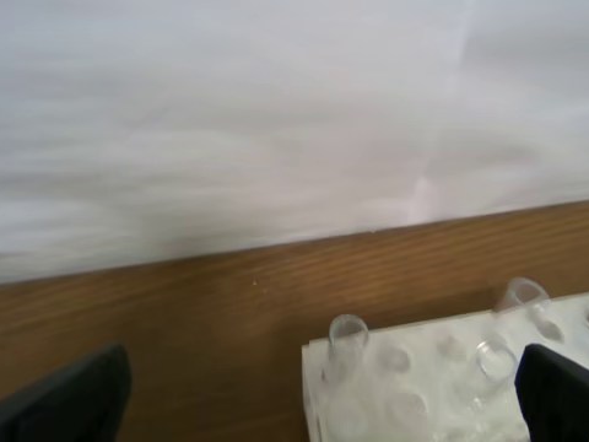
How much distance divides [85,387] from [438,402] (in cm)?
16.2

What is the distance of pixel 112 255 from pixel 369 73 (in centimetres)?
25.6

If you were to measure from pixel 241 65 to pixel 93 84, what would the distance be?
0.275 feet

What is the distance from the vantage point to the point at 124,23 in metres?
0.211

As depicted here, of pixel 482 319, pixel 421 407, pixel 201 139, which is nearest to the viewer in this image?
pixel 421 407

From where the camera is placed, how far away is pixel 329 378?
19.4 cm

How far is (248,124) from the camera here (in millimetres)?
271

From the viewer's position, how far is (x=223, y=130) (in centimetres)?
27.1

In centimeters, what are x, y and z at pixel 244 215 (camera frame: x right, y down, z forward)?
(-4.1, -0.5, 33.7)

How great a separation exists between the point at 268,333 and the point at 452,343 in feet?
0.493

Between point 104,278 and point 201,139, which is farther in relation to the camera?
point 104,278

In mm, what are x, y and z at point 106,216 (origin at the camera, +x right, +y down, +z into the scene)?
(-143, -3, 312)

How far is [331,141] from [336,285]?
0.401 ft

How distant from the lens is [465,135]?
310 millimetres

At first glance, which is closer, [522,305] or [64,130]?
[522,305]

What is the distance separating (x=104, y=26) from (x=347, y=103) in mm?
148

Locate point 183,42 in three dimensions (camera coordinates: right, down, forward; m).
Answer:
(-0.061, -0.099, 0.223)

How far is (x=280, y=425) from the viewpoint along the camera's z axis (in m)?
0.264

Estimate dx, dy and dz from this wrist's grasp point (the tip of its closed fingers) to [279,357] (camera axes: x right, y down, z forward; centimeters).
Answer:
(-1.8, 6.6, 20.0)

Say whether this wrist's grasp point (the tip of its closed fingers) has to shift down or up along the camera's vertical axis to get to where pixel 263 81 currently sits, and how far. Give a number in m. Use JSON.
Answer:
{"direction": "up", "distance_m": 0.123}

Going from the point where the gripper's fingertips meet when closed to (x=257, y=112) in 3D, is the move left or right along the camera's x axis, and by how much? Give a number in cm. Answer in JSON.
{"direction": "left", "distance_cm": 3.1}

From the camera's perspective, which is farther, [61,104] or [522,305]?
[61,104]

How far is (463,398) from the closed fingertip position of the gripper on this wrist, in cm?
12.8

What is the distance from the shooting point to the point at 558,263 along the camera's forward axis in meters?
0.348

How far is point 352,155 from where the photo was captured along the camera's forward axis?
306 millimetres

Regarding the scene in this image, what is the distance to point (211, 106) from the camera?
0.839ft

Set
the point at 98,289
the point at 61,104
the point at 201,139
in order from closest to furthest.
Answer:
the point at 61,104 → the point at 201,139 → the point at 98,289
